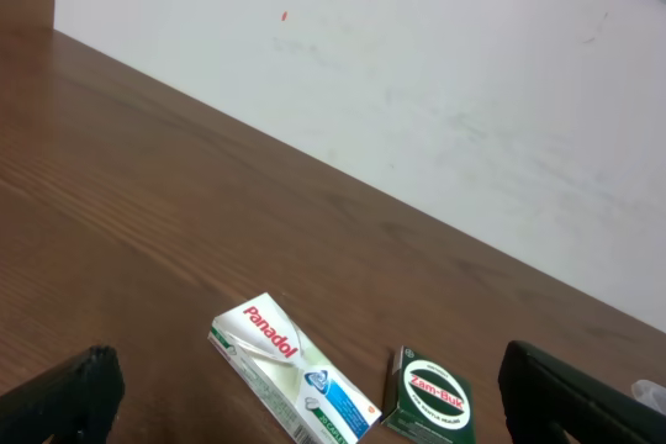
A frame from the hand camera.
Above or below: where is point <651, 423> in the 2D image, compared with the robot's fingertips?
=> Below
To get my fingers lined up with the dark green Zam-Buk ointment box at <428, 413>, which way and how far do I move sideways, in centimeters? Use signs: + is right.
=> 9
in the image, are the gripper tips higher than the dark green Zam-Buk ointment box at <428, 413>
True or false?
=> True
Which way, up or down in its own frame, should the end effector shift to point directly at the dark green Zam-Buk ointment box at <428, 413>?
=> down
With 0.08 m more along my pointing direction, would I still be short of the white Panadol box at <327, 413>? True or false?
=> True
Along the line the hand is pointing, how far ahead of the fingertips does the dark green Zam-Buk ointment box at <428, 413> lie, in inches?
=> 5
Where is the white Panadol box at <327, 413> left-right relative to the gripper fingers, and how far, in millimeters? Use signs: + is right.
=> 17
